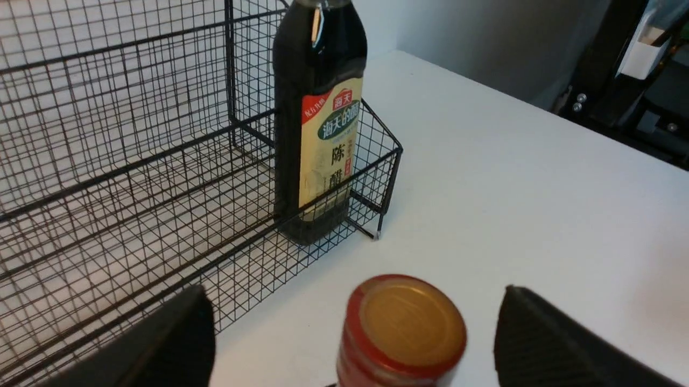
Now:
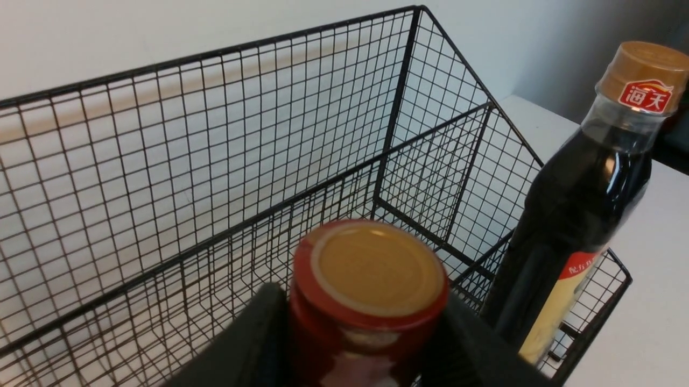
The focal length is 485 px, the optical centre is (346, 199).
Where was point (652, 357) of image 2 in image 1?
[459, 238]
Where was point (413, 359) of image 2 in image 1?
on the gripper
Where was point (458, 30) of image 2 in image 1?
out of view
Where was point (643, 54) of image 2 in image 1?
out of view
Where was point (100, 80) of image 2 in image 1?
out of view
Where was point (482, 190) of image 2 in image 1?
hidden
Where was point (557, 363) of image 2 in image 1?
[373, 241]
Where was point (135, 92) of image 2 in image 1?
out of view
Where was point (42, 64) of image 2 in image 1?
out of view
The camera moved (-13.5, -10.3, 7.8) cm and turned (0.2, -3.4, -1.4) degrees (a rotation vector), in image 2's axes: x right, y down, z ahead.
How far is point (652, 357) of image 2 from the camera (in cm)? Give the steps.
In image 1: (459, 238)
Lens distortion: small
Without the rotation = (459, 238) rotated by (-0.2, 3.4, 1.4) degrees = (489, 243)
Parallax in x = 489 - 652 = -163 px
Pixels from centre = 489 - 346 = 143 px
Depth = (focal length * move right - pixels from centre * move ahead) / parallax = (485 * (-13.5) - 143 * 7.8) / (-163) = (-6547.5 - 1115.4) / (-163) = -7662.9 / (-163) = 47.0 cm
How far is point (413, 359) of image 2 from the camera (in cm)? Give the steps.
In image 1: it moves with the camera, so can't triangulate
Depth by eye ≈ 9.5 cm
